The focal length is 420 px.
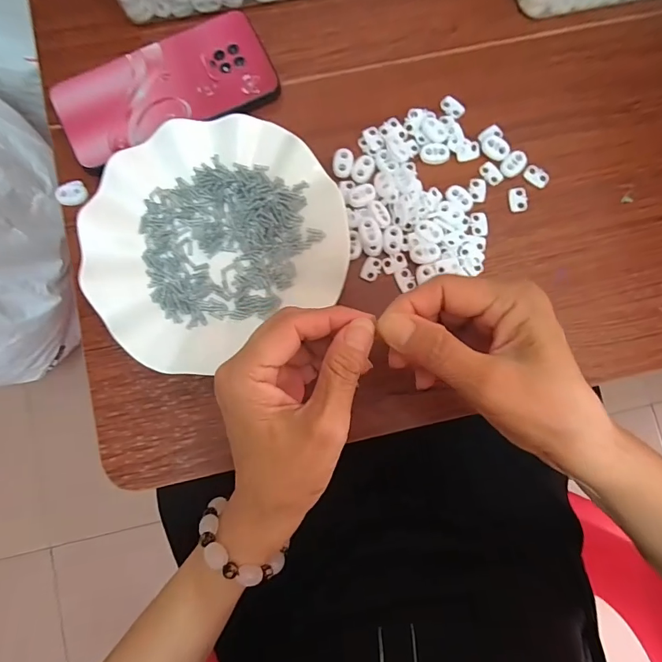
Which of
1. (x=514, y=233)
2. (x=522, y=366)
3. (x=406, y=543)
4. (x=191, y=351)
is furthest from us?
(x=406, y=543)

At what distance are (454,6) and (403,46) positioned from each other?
0.180ft

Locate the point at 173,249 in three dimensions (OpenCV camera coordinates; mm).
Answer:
(-118, -60, 325)

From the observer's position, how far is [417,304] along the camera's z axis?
22.4 cm

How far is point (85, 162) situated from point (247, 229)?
132 mm

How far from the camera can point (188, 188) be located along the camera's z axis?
1.087 feet

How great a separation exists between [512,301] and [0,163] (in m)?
0.610

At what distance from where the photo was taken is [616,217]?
1.095 ft

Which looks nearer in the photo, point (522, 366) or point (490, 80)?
point (522, 366)

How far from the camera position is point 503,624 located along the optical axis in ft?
1.136

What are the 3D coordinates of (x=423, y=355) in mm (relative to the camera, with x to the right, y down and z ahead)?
(46, 13, 209)

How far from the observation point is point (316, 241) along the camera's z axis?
32.0 centimetres

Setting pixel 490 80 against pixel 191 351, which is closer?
pixel 191 351

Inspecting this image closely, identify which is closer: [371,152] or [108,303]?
[108,303]

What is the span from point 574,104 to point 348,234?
229 millimetres

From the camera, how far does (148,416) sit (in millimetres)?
315

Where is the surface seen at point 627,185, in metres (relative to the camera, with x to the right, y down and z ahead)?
(0.237, -0.116, 0.338)

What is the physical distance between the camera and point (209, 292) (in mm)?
321

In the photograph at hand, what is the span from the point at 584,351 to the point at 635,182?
14.5 centimetres

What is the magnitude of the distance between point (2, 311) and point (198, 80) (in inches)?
17.37

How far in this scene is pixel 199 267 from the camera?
0.325 meters

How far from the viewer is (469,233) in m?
0.330

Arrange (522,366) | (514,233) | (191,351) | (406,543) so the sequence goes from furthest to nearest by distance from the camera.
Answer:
(406,543) > (514,233) > (191,351) > (522,366)
